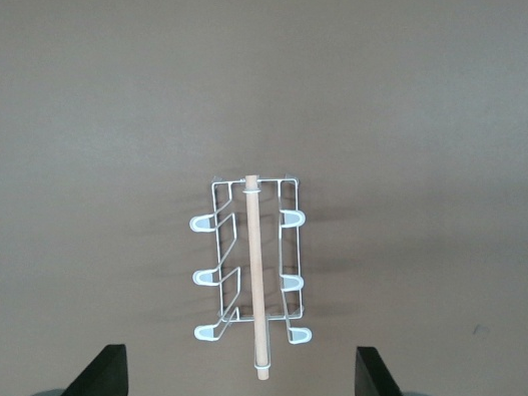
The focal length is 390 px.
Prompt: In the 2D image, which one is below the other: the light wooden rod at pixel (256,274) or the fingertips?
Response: The fingertips appear below the light wooden rod at pixel (256,274) in the 2D image.

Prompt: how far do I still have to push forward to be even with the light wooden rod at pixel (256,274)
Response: The light wooden rod at pixel (256,274) is 28.7 centimeters ahead.

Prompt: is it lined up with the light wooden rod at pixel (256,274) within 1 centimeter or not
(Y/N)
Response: N

